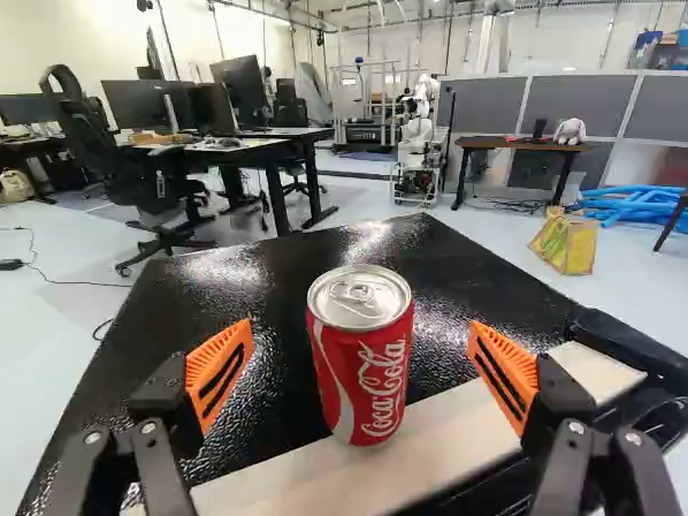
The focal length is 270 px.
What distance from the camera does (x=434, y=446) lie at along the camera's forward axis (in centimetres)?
16.6

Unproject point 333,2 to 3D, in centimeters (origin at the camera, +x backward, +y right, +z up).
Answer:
(-628.5, -23.2, 566.5)

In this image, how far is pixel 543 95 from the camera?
8.424ft

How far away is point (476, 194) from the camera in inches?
120.26

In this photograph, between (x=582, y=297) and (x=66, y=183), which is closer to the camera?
(x=582, y=297)

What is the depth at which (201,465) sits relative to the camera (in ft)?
0.57

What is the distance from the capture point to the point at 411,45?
20.061 feet

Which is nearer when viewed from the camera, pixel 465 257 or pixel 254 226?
pixel 465 257

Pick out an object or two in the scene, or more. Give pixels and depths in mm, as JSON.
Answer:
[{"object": "pale strip", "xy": [258, 501], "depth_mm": 151}, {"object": "red can", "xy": [377, 385], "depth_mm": 138}]

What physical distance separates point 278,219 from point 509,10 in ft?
9.55

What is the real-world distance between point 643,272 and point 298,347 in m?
2.44

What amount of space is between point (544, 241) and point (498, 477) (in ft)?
7.19

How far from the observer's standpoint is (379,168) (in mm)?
4527

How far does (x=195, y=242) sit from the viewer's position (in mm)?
2240

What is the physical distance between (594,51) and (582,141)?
5141mm

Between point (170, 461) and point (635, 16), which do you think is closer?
point (170, 461)

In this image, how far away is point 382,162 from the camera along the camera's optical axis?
4.91m

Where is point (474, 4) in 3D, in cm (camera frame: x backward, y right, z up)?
(-553.1, 265.5, 515.1)
